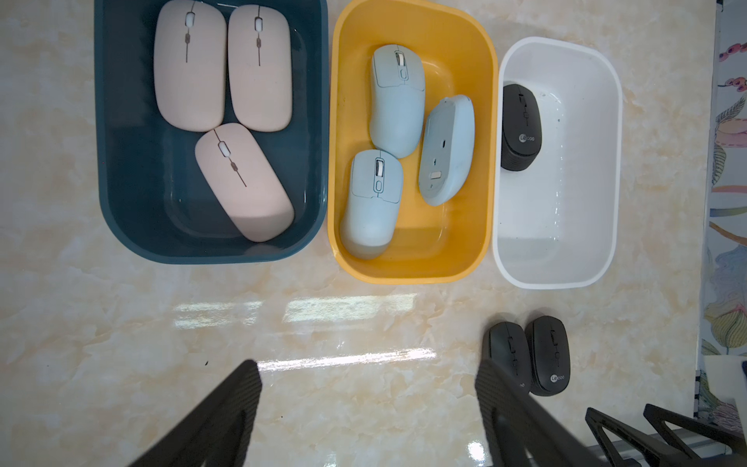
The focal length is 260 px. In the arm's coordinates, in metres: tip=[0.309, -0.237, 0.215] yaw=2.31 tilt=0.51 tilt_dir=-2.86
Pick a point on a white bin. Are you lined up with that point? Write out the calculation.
White bin: pixel (556, 200)
Going straight down, the gripper lands at: (327, 275)
Offset right in the image ≈ 0.308 m
Offset up in the image ≈ 0.083 m
Image right, in the arm's axes = (cos(yaw), sin(yaw)) = (cos(2.31), sin(2.31)) = (-0.674, 0.739)
Image up, in the arm's axes = (-sin(yaw), cos(yaw)) = (-0.739, -0.674)
Move = offset right × image right + offset up × image up = 0.308 × (-0.674, 0.739) + 0.083 × (-0.739, -0.674) = (-0.269, 0.172) m
New position = tip + move = (0.309, -0.237) + (-0.269, 0.172) = (0.040, -0.065) m
Length of the move = √((-0.269)² + 0.172²) = 0.319 m
Lined up (within 0.02 m)? 0.319 ≥ 0.02, so no
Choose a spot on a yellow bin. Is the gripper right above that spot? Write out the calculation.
Yellow bin: pixel (439, 245)
Going straight down, the gripper lands at: (327, 275)
Offset right in the image ≈ 0.134 m
Offset up in the image ≈ 0.028 m
Image right, in the arm's axes = (cos(yaw), sin(yaw)) = (cos(2.31), sin(2.31)) = (-0.674, 0.739)
Image up, in the arm's axes = (-sin(yaw), cos(yaw)) = (-0.739, -0.674)
Move = offset right × image right + offset up × image up = 0.134 × (-0.674, 0.739) + 0.028 × (-0.739, -0.674) = (-0.111, 0.080) m
New position = tip + move = (0.309, -0.237) + (-0.111, 0.080) = (0.198, -0.157) m
Length of the move = √((-0.111)² + 0.080²) = 0.137 m
Lined up (within 0.02 m)? 0.137 ≥ 0.02, so no
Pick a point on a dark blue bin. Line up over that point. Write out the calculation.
Dark blue bin: pixel (164, 215)
Going straight down, the gripper lands at: (327, 275)
Offset right in the image ≈ -0.152 m
Offset up in the image ≈ 0.062 m
Image right, in the arm's axes = (cos(yaw), sin(yaw)) = (cos(2.31), sin(2.31)) = (-0.674, 0.739)
Image up, in the arm's axes = (-sin(yaw), cos(yaw)) = (-0.739, -0.674)
Move = offset right × image right + offset up × image up = -0.152 × (-0.674, 0.739) + 0.062 × (-0.739, -0.674) = (0.057, -0.154) m
New position = tip + move = (0.309, -0.237) + (0.057, -0.154) = (0.366, -0.391) m
Length of the move = √(0.057² + (-0.154)²) = 0.164 m
Lined up already (within 0.02 m)? 0.164 ≥ 0.02, so no
